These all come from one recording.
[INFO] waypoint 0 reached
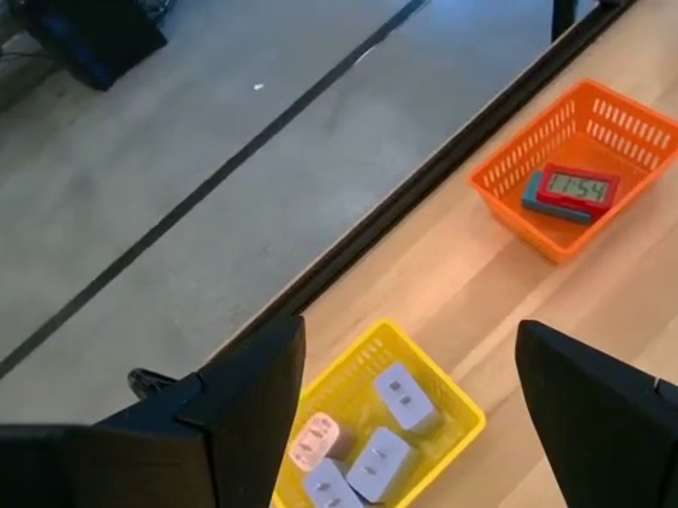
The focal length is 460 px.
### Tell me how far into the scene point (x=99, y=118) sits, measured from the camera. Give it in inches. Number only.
94.4

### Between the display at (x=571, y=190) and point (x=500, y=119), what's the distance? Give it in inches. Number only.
5.1

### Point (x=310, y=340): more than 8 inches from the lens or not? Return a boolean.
true

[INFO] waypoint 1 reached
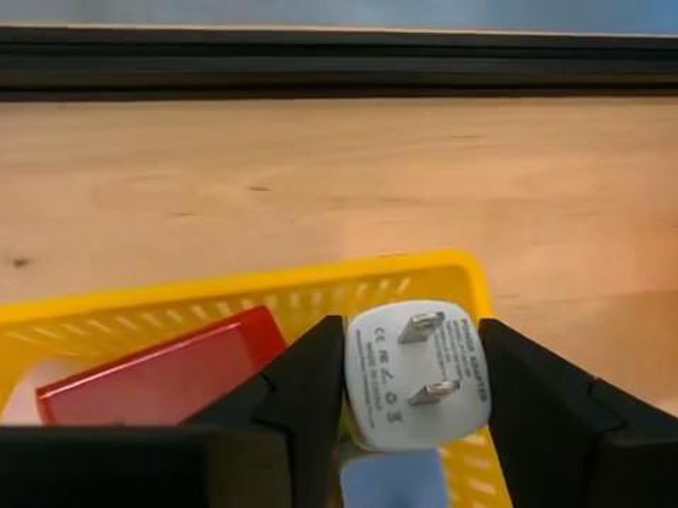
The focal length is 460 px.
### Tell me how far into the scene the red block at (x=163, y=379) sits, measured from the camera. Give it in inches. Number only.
4.3

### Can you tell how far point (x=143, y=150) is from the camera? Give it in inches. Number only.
7.6

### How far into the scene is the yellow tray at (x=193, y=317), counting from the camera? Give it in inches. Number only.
5.1

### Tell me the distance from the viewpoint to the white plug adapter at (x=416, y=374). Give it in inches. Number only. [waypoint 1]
3.5

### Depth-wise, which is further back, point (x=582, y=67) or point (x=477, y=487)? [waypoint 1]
point (x=582, y=67)

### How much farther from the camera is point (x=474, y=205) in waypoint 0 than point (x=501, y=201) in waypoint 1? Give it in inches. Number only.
9.9

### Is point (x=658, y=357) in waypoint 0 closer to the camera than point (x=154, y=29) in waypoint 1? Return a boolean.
false

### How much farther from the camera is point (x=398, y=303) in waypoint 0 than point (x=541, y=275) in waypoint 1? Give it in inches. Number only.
9.3

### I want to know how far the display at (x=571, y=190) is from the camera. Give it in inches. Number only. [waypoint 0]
15.4

